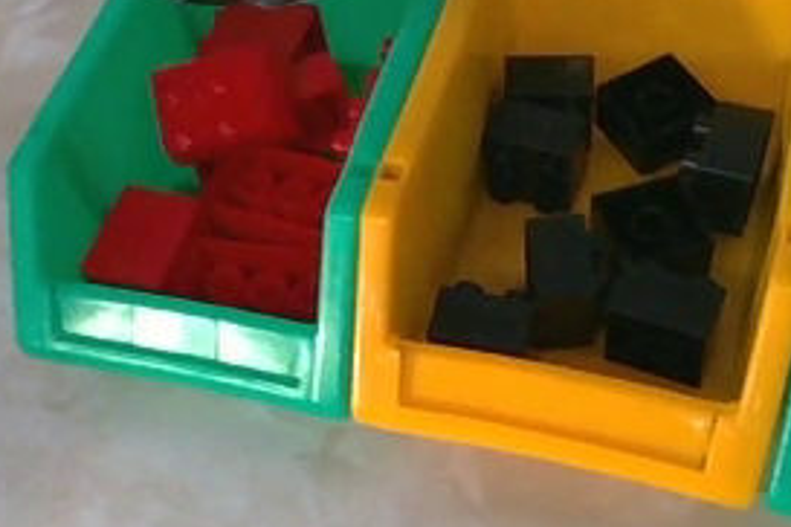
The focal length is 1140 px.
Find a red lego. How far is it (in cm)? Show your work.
Pixel: (140, 250)
Edges: (98, 232), (193, 246)
Size in the image = sqrt((193 - 98)^2 + (246 - 232)^2) = 96 px
Physical size: about 3.5 cm
Distance from the camera = focal length * physical size / size in the image = 1140 * 3.5 / 96 = 41.6 cm
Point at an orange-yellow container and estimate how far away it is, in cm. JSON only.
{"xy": [746, 1], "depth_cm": 38.1}
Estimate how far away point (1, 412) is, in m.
0.412
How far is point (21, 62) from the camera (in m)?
0.509
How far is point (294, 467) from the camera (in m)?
0.380
